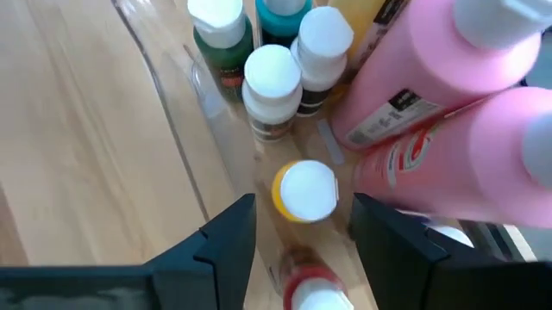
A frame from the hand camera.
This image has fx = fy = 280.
Operator: Sweeping the pink paint bottles near x=440, y=95 farther from the white cap near x=304, y=191: fingers go on which side of the pink paint bottles near x=440, y=95, left or right, in the camera view?
Robot: Left
Operator: Suppose the pink paint bottles near x=440, y=95 is pushed on its right side, camera view. Does it slide toward the white cap near x=304, y=191?
Robot: Yes
